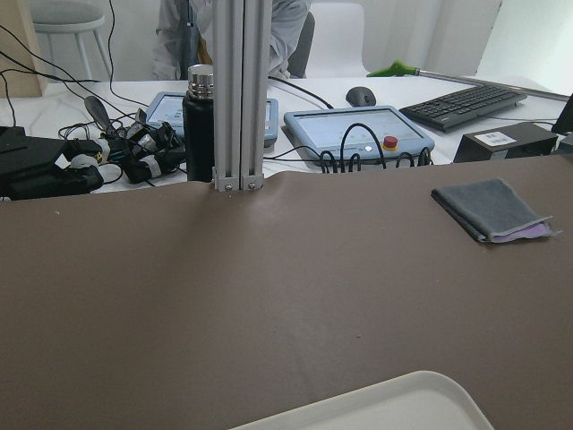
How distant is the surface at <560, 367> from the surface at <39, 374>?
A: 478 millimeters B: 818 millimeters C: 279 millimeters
A

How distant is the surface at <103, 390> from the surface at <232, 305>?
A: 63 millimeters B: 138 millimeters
B

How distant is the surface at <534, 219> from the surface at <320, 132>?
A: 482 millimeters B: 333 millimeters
A

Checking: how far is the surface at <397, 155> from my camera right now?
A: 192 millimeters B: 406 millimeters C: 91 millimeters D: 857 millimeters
D

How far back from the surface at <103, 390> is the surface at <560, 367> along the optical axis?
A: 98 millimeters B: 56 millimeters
B

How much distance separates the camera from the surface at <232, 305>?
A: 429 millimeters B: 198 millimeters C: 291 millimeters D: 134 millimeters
A

